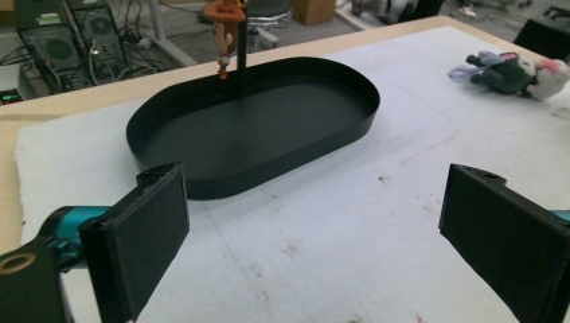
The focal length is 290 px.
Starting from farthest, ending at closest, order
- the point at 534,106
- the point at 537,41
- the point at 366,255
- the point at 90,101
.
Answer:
the point at 537,41, the point at 534,106, the point at 90,101, the point at 366,255

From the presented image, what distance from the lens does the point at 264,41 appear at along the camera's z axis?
1.813 meters

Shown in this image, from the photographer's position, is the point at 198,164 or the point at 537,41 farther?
the point at 537,41

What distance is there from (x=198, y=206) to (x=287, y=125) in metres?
0.144

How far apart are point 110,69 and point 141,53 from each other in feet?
0.887

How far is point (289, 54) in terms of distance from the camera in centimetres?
52.0

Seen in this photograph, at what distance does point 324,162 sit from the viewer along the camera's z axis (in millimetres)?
315

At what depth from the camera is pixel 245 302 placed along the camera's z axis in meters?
0.211

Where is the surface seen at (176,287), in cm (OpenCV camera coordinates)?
(-8.0, 9.2, 21.3)

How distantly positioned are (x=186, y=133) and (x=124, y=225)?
276mm

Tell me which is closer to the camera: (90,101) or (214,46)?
(90,101)

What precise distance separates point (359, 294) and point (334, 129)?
0.192 metres

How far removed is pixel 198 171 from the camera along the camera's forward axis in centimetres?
28.8

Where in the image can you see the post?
(241, 37)

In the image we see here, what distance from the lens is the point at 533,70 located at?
422 millimetres

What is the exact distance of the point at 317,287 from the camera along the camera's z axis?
0.222 m

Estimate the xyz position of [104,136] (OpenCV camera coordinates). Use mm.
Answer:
(-194, -27, 311)

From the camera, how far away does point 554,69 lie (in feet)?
1.367
